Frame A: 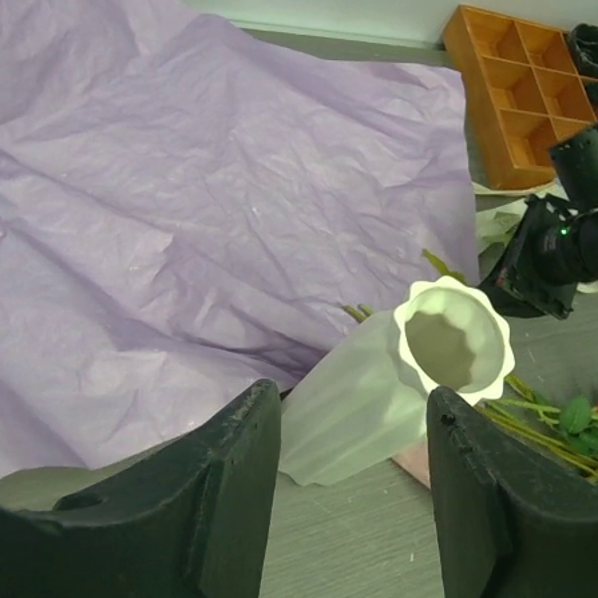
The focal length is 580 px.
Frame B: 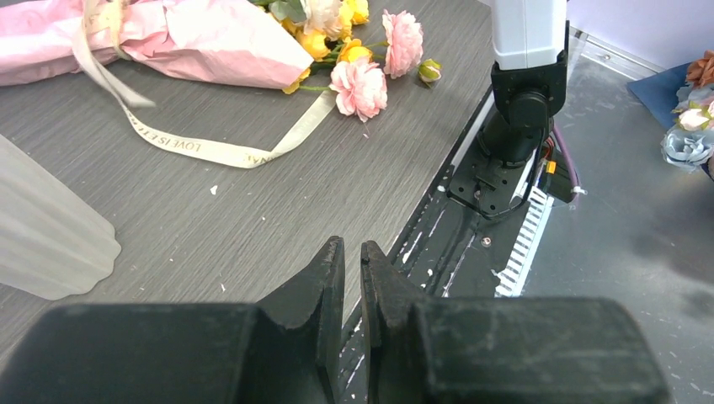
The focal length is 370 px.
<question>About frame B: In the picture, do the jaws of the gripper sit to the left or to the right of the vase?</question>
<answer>Right</answer>
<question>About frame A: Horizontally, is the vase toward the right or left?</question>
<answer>Right</answer>
